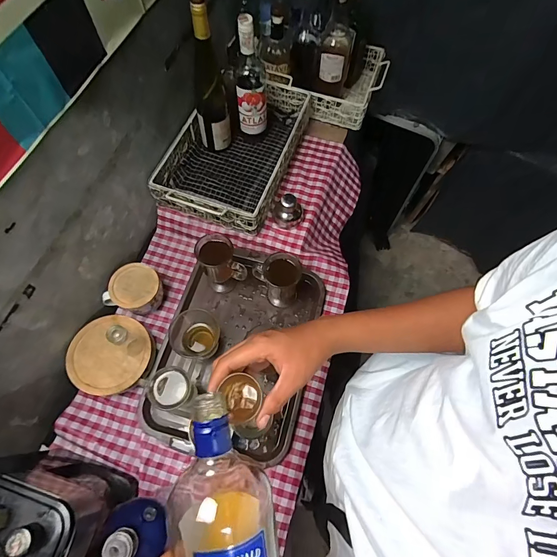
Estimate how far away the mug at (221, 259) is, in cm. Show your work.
Endpoints: (204, 236), (232, 288)
Physical size ≈ 12.2 cm
Size in the image = √((232 - 204)² + (288 - 236)²) = 59 px
Focal length ≈ 340 px
Distance from the camera = focal length × physical size / size in the image = 340 × 12.2 / 59 = 70.3 cm
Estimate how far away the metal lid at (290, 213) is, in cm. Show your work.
Endpoints: (288, 192), (288, 229)
Physical size ≈ 8.3 cm
Size in the image = 229 - 192 = 37 px
Distance from the camera = focal length × physical size / size in the image = 340 × 8.3 / 37 = 76.3 cm
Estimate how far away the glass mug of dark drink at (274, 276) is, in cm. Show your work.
Endpoints: (277, 252), (277, 307)
Physical size ≈ 11.2 cm
Size in the image = 307 - 252 = 55 px
Distance from the camera = focal length × physical size / size in the image = 340 × 11.2 / 55 = 69.2 cm
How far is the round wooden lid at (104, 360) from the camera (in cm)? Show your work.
Endpoints: (65, 355), (153, 355)
Physical size ≈ 17.1 cm
Size in the image = 153 - 65 = 88 px
Distance from the camera = focal length × physical size / size in the image = 340 × 17.1 / 88 = 66.1 cm
